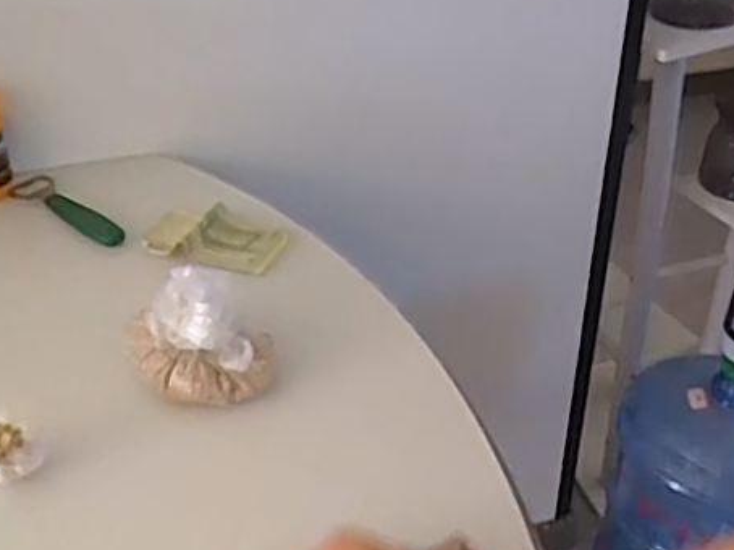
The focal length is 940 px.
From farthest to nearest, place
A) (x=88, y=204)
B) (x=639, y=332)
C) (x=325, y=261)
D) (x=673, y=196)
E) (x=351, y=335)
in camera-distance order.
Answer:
(x=639, y=332) → (x=673, y=196) → (x=88, y=204) → (x=325, y=261) → (x=351, y=335)

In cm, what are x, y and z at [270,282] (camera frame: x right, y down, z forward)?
(-7.2, 0.5, 71.4)

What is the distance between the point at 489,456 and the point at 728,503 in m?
0.564

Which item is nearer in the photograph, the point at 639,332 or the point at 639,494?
the point at 639,494

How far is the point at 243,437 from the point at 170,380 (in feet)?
0.193

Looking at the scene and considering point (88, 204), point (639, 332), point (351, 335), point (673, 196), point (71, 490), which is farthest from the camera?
point (639, 332)

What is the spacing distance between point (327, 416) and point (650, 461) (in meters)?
0.630

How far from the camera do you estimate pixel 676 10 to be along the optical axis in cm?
101.4

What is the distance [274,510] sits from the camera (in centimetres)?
54.8

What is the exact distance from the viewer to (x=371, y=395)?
1.970 feet

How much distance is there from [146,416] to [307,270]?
17.1cm

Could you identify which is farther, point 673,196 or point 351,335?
point 673,196

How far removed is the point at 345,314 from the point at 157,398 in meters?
0.140

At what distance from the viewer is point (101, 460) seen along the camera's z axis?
1.894ft

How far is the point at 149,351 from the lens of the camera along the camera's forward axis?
610 mm

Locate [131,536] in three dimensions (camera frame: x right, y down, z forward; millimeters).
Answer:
(-134, 149, 549)

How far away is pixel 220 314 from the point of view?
1.932ft

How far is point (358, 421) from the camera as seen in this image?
584 mm

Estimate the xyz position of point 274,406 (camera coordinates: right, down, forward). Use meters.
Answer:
(-0.060, 0.086, 0.619)

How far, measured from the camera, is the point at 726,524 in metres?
1.005

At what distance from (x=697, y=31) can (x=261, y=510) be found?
67.0 centimetres

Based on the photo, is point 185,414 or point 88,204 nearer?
point 185,414

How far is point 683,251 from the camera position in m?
1.220
